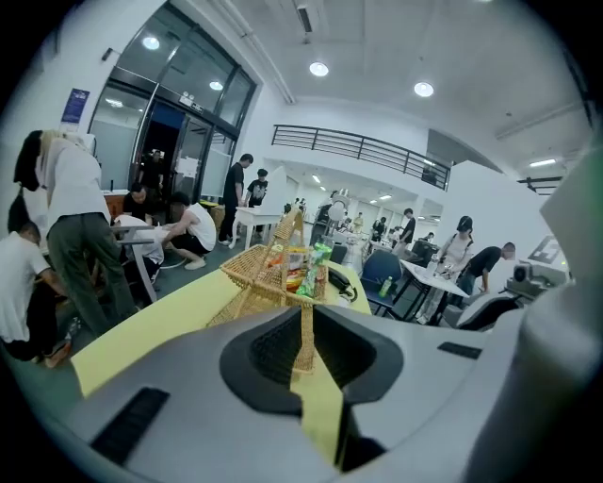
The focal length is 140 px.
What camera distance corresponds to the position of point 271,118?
3846mm

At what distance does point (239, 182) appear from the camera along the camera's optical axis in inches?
84.21

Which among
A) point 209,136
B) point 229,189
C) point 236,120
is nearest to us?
point 229,189

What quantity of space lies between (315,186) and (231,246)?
4162 mm

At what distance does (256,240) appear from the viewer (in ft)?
10.050

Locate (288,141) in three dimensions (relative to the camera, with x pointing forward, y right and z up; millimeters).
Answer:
(4221, -464, 3209)

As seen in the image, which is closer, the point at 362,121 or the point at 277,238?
the point at 277,238

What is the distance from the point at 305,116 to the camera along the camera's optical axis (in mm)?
3883

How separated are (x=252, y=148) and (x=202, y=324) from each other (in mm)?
4720

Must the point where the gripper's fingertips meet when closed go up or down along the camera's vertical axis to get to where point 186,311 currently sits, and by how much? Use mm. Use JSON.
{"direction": "down", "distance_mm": 159}

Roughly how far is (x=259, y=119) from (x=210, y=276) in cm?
485.0

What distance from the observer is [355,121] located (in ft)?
11.827

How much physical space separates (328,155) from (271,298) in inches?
187.86

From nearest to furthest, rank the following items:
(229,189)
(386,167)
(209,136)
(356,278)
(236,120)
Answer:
(356,278)
(229,189)
(209,136)
(236,120)
(386,167)

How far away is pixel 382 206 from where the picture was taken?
4.774 m

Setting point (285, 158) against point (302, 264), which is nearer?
point (302, 264)

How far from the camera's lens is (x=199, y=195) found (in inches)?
117.05

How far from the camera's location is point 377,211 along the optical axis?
16.011 feet

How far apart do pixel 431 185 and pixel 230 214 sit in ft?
18.906

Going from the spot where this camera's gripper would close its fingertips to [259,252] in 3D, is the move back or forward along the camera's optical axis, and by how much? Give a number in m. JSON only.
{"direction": "forward", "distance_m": 0.259}

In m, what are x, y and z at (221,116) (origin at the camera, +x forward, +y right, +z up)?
(2.694, -2.073, 3.123)

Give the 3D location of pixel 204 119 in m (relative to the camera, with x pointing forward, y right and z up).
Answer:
(2.255, -2.195, 2.669)

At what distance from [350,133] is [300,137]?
159.3 cm

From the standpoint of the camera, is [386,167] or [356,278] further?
[386,167]

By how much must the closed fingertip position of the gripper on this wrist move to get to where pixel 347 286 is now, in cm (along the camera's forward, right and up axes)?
(55.9, 21.3, -18.6)

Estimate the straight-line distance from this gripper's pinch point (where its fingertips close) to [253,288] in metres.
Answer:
0.155

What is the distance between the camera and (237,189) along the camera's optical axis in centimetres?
216.5
